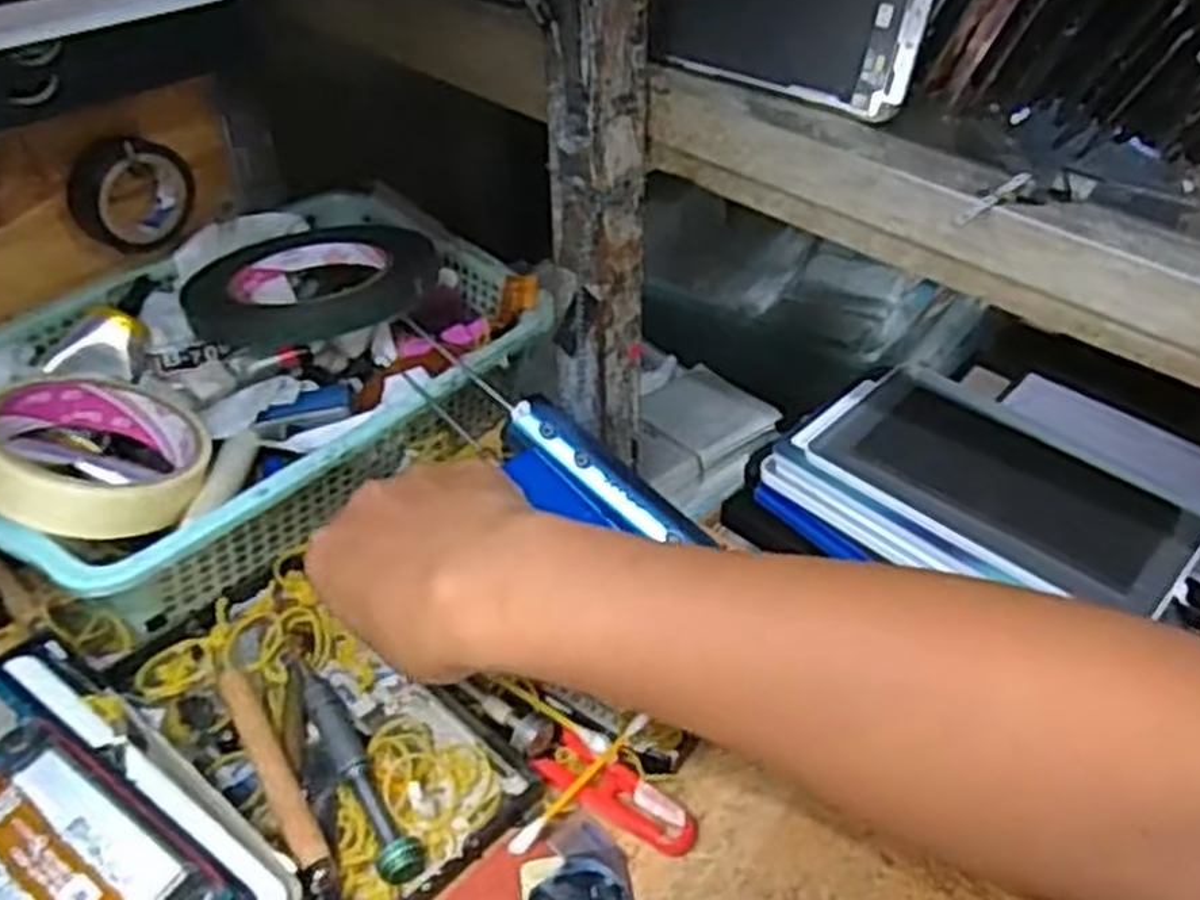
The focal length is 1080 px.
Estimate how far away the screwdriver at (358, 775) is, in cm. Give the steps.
Opposite edges: (301, 660), (405, 884)
Physical size across the view ≈ 9.8 cm
Apparent size = √((405 - 301)² + (884 - 660)²) = 247 px
Depth = focal length × physical size / apparent size = 1080 × 9.8 / 247 = 42.9 cm
